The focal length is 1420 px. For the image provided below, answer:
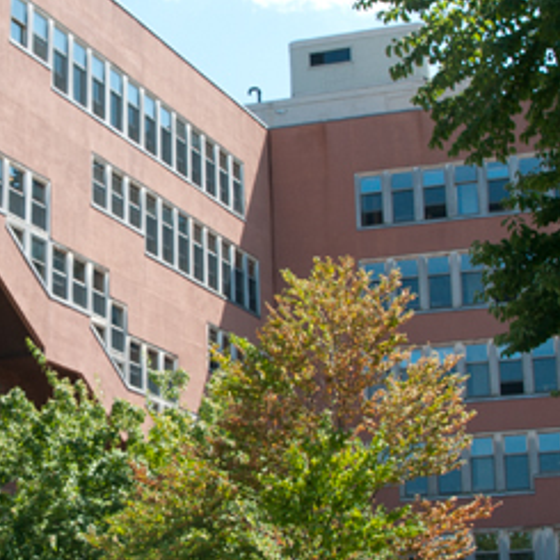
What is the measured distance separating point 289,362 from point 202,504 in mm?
3925

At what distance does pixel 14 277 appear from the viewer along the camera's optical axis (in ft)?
97.4

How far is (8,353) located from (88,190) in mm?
5176

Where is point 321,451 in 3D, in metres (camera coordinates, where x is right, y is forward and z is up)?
(0.46, 16.25, -1.95)

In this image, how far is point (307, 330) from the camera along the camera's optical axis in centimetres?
2164

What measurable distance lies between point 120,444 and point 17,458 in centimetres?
213

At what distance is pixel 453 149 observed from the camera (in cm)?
1402

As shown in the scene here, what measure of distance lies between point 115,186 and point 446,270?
1207 centimetres

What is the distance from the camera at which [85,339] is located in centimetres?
3193

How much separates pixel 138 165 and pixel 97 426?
15160mm

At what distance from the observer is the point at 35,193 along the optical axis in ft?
106

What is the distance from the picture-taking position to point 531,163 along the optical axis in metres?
41.7

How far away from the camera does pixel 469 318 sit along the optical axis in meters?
43.0

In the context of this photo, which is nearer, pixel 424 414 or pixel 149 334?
pixel 424 414

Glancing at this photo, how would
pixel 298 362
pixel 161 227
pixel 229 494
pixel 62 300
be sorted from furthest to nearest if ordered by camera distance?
pixel 161 227
pixel 62 300
pixel 298 362
pixel 229 494

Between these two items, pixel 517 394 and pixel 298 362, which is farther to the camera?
pixel 517 394

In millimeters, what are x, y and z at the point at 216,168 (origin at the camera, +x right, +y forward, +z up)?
(-1917, 42376, 3344)

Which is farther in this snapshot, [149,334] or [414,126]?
[414,126]

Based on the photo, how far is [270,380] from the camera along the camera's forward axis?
62.9 ft

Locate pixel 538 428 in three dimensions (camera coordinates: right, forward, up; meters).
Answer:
(7.38, 41.30, -4.26)

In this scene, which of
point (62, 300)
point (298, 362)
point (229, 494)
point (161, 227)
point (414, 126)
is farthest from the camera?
point (414, 126)

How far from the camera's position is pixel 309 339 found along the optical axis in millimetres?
21170

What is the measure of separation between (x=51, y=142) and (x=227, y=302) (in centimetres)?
1015
